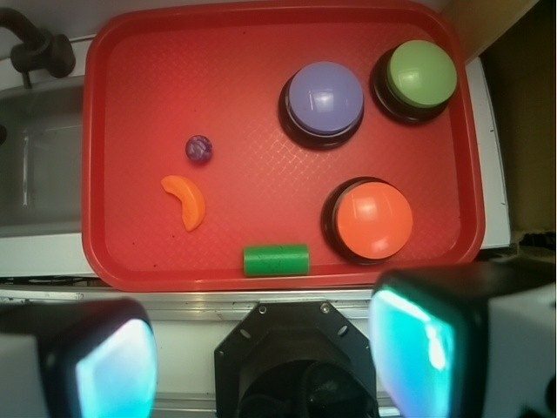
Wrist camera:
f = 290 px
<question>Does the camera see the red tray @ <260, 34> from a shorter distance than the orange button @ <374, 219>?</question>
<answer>nope</answer>
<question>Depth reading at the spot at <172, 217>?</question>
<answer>287 mm</answer>
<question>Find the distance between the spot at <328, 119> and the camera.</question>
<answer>259 mm</answer>
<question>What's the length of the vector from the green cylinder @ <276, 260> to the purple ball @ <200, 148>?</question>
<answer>129 mm</answer>
